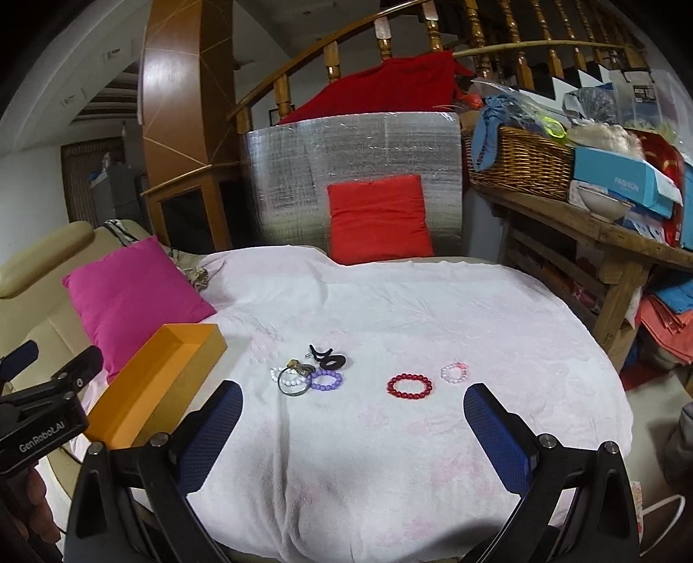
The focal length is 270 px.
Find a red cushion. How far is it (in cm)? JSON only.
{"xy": [379, 218], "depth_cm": 101.6}
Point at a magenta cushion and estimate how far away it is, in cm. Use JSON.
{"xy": [124, 296], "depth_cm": 52.4}
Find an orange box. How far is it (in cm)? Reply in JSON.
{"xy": [147, 399], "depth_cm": 41.7}
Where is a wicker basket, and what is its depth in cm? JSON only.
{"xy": [530, 163], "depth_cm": 60.0}
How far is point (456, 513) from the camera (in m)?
0.225
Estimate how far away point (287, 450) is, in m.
0.332
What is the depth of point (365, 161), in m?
1.039
